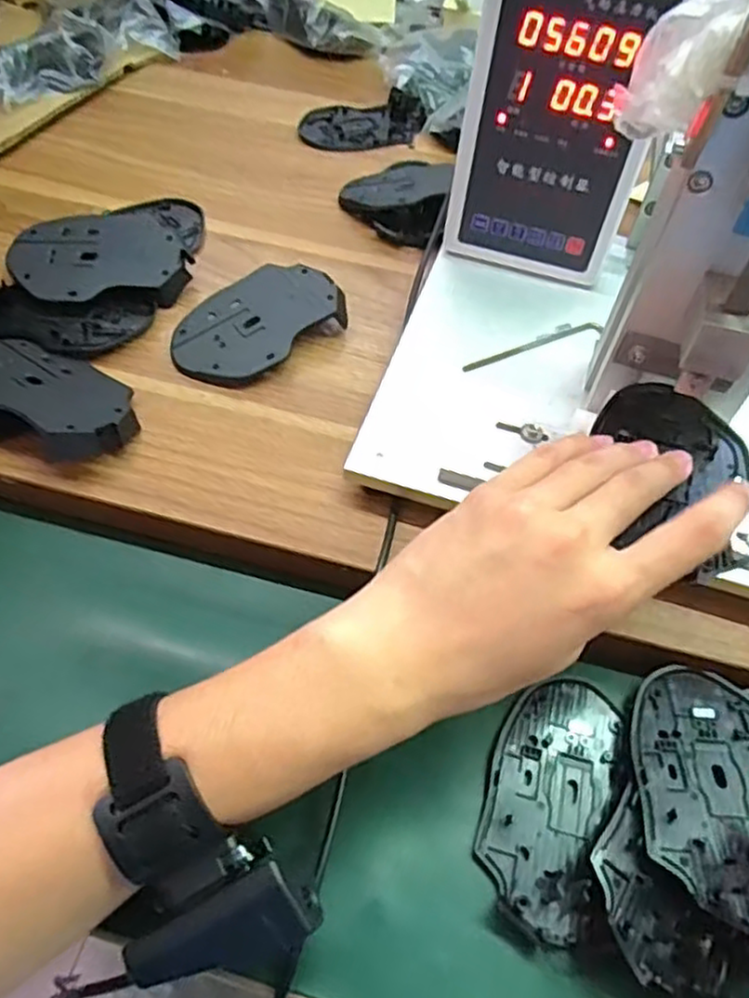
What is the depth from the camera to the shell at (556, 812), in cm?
33.1
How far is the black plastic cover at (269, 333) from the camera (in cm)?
45.7
